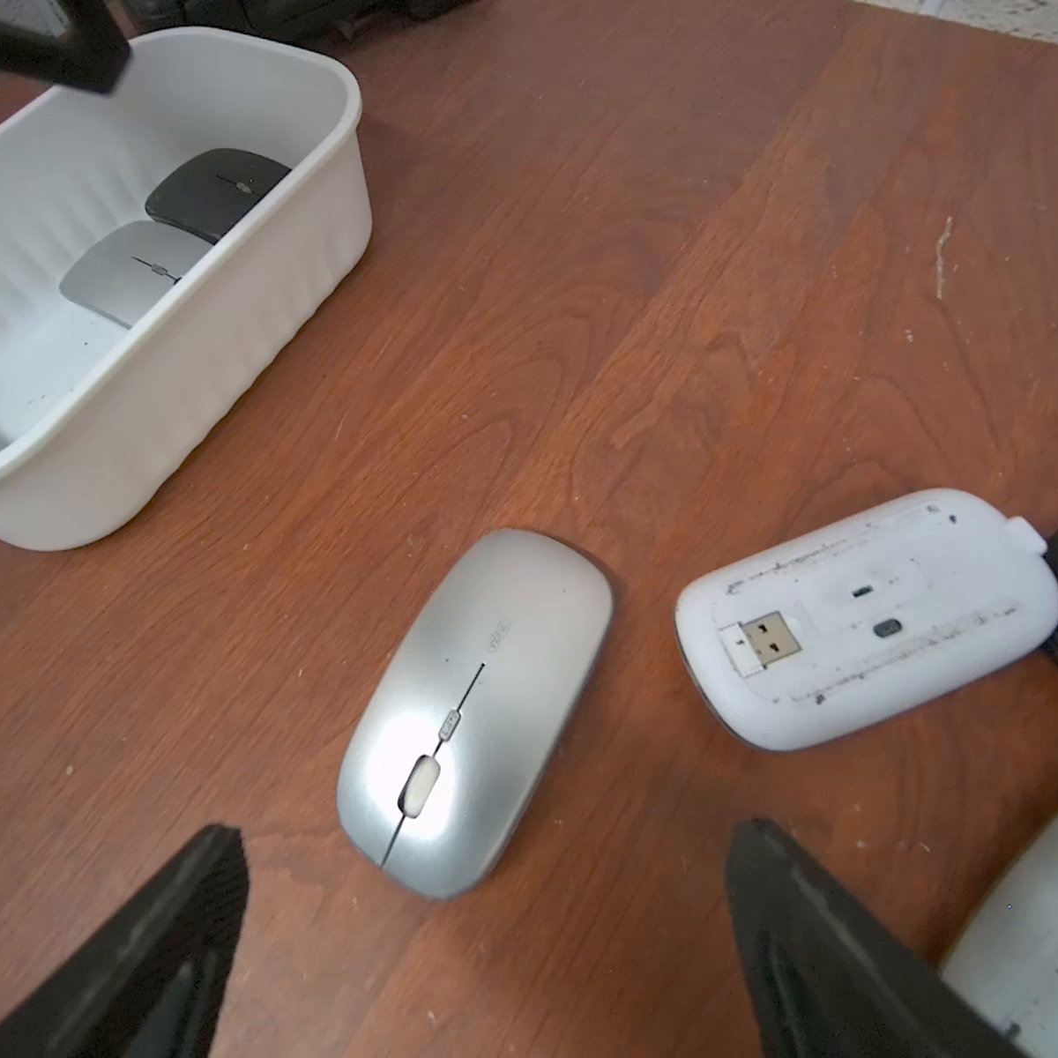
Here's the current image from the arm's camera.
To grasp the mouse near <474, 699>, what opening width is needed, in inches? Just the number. 2.2
